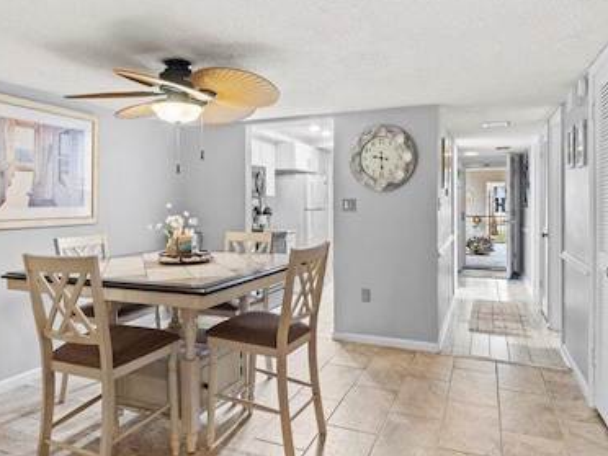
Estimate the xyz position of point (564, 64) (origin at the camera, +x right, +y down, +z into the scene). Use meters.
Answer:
(1.58, -0.99, 2.73)

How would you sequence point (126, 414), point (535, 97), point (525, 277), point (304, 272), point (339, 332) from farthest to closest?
1. point (525, 277)
2. point (339, 332)
3. point (535, 97)
4. point (126, 414)
5. point (304, 272)

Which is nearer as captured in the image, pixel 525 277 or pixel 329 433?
pixel 329 433

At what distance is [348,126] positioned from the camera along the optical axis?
4.19 metres

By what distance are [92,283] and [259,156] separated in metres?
3.91

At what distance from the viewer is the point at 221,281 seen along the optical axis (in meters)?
2.21

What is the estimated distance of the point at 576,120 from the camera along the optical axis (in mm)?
3148

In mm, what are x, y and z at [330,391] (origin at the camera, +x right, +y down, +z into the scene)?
(179, 1094, 3132)

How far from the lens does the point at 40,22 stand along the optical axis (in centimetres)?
206

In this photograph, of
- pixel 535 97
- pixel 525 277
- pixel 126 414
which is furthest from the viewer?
pixel 525 277

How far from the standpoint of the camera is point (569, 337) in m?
3.57

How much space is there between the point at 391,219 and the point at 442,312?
102 cm

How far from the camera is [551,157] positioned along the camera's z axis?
4.30 metres

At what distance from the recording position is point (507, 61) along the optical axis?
269 cm

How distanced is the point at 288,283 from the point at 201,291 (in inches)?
16.2

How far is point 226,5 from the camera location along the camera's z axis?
6.23 feet

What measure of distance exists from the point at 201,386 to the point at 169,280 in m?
0.73

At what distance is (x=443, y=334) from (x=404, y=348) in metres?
0.54

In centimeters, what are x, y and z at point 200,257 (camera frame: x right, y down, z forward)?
(-68, 19, 296)

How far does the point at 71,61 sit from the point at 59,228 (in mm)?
1411

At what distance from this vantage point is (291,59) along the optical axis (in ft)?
8.67

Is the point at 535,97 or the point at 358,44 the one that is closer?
the point at 358,44

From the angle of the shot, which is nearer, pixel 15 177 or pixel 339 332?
pixel 15 177
